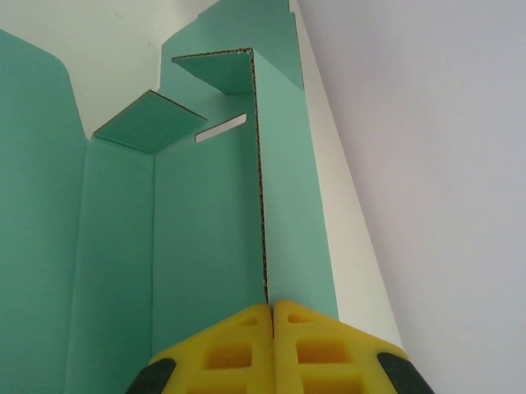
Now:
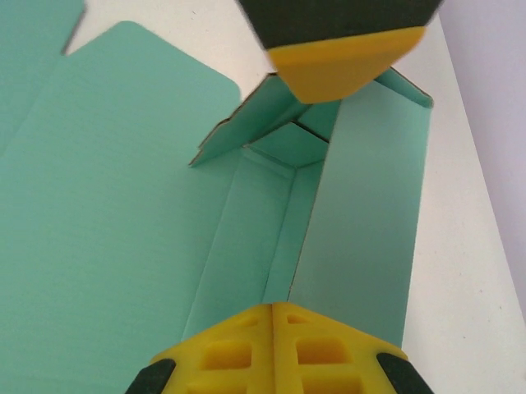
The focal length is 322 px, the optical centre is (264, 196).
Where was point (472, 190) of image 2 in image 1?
[355, 217]
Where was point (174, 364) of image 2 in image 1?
on the gripper
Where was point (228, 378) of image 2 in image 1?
on the gripper
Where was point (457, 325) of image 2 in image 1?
[359, 321]
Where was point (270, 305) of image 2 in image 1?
on the gripper
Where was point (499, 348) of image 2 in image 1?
[382, 334]
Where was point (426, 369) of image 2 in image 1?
hidden
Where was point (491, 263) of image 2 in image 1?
[371, 271]
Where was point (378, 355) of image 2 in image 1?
on the gripper
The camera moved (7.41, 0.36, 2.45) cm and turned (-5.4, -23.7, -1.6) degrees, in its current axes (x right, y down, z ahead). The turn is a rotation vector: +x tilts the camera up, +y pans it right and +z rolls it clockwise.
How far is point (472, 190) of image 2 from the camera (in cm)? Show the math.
Same point in image 1: (355, 217)
Lens distortion: small
With the camera's turn undone = (355, 217) rotated by (5.4, 23.7, 1.6) degrees = (528, 193)
Shift in x = 528 − 472 = 56 px
Pixels from centre = 528 − 264 = 264 px
Depth = (focal length × move right − pixels from centre × move ahead) ÷ shift = (322 × 7.41 − 264 × 2.45) ÷ 56 = (2386.02 − 646.8) ÷ 56 = 1739.22 ÷ 56 = 31.1 cm
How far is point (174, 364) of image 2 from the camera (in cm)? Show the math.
Same point in image 1: it moves with the camera, so can't triangulate
Estimated depth ≈ 6.3 cm
